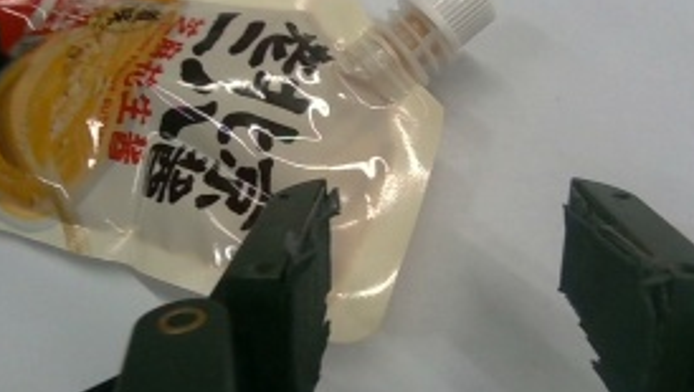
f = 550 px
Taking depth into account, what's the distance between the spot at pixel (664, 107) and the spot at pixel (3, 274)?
7.3 inches
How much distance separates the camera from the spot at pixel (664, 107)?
5.6 inches
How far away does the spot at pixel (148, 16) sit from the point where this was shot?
6.2 inches
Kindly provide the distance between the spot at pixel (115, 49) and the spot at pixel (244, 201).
2.2 inches
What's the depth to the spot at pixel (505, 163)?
5.7 inches
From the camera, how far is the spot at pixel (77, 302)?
5.9 inches
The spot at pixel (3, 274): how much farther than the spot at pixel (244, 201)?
1.0 inches
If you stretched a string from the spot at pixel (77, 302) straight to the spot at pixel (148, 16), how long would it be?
3.1 inches
